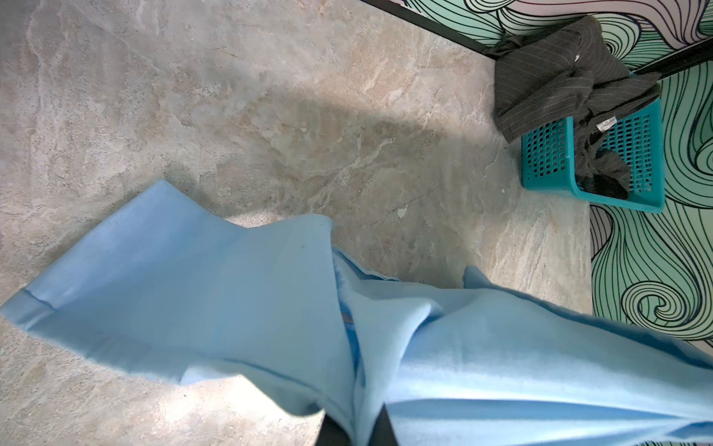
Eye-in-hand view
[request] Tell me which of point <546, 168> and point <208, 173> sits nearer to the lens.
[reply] point <208, 173>
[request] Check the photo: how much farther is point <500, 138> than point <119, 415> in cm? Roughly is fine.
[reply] 25
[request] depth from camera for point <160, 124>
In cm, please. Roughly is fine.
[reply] 29
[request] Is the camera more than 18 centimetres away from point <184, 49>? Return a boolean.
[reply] True
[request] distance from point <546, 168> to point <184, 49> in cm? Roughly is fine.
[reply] 60
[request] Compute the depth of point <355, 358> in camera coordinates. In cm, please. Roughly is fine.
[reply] 11
